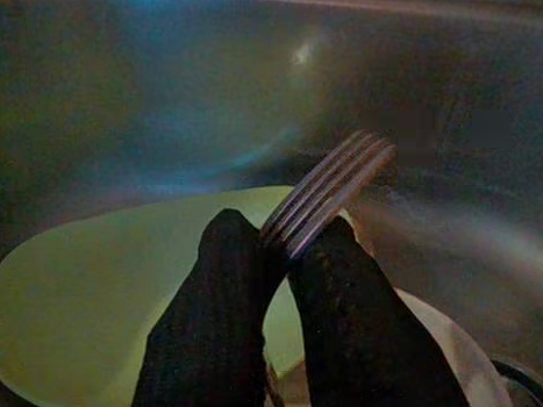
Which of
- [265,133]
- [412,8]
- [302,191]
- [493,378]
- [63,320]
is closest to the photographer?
[302,191]

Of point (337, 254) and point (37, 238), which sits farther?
point (37, 238)

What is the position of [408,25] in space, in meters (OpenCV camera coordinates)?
(0.091, -0.118, 0.311)

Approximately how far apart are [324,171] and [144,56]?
0.255 metres

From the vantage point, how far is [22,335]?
246 mm

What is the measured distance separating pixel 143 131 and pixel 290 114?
10.9 cm

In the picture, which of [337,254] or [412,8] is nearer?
[337,254]

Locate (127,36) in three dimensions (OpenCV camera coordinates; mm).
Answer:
(-96, -111, 303)

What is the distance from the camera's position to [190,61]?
31.9cm

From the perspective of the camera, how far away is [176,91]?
12.96 inches

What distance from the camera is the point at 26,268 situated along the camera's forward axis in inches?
11.30

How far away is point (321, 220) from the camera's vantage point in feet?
0.292

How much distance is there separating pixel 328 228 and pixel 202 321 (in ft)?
0.110

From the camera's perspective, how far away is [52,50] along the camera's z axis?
0.288m

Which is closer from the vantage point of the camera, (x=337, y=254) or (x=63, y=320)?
(x=337, y=254)

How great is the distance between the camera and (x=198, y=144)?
353 millimetres

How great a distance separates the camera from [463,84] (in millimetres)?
330

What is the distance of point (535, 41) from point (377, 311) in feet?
1.029

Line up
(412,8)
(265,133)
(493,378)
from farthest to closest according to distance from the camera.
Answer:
1. (265,133)
2. (412,8)
3. (493,378)

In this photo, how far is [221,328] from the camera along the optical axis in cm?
6.4

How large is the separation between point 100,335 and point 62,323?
2.3cm

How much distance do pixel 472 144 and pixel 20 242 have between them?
1.091ft

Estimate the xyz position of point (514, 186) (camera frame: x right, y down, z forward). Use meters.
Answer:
(0.184, -0.013, 0.360)
